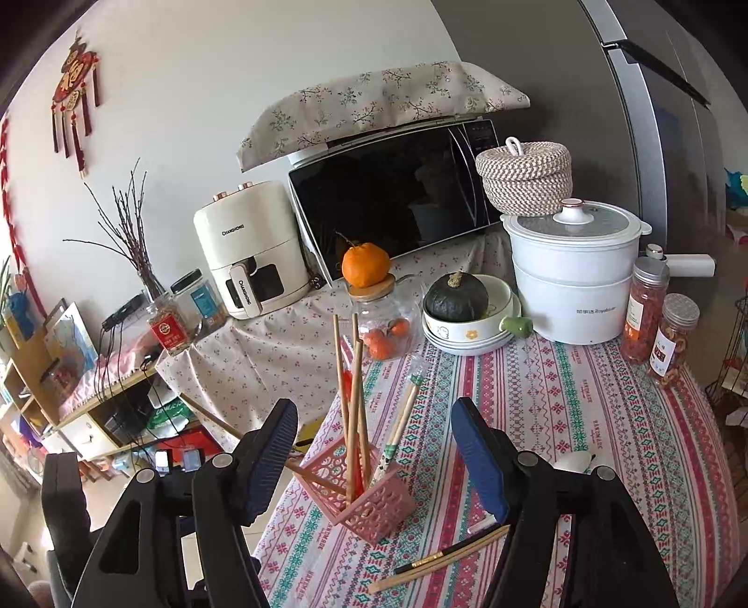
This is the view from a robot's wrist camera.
Prompt: Is it correct to say that the separate black chopstick at (435,556) sits farther from the camera than the dark squash at (458,298)?
Response: no

Prompt: After a 180-degree roll of the camera about its lens axis, is the white Royalstar cooker at (572,258) pictured to the right or left of the separate black chopstick at (435,556)?
Response: left

Prompt: If this photo were rotated 90 degrees counterclockwise, would the dark squash at (458,298) be below or above the white Royalstar cooker at (572,258)?
Response: below

Prompt: If the image is read out row by row starting from the top, is the separate black chopstick at (435,556) reached after the white Royalstar cooker at (572,258)?
Response: yes

